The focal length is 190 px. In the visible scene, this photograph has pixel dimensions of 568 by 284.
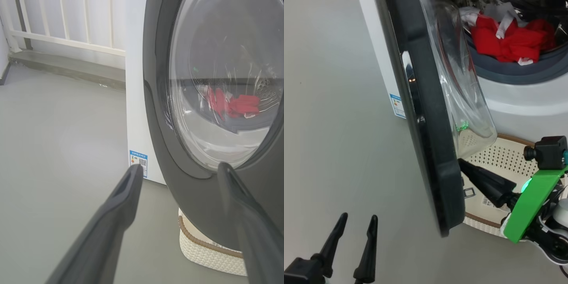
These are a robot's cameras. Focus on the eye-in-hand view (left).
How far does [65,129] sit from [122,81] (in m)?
0.593

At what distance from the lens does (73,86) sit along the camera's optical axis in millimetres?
1544

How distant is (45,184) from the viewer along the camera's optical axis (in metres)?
0.763

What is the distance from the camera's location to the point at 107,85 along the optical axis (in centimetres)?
153.1

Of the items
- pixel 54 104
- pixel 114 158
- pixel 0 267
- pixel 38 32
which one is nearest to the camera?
pixel 0 267

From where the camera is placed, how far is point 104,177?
783 millimetres

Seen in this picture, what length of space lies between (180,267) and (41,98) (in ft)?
4.265

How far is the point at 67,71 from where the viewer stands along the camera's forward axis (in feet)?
5.444

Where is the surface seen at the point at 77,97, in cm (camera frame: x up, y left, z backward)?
(29.6, 41.7, -139.4)

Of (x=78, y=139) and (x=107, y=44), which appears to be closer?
(x=78, y=139)

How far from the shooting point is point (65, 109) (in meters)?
1.256

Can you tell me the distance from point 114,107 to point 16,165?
630mm

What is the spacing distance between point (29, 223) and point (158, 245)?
398 millimetres

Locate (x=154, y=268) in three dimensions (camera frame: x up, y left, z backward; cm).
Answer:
(-34.2, -3.3, -49.9)

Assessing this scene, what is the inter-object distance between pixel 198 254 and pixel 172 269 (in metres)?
0.102

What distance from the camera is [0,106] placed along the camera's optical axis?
128.8 centimetres

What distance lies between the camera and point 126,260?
0.523m

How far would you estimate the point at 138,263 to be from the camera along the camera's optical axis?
0.514 m

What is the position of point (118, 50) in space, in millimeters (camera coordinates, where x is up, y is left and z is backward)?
(673, 163, -1492)

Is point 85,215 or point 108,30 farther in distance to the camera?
point 108,30

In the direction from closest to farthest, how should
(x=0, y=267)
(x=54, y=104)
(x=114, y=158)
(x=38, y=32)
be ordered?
(x=0, y=267), (x=114, y=158), (x=54, y=104), (x=38, y=32)

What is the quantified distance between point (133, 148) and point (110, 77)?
986 mm
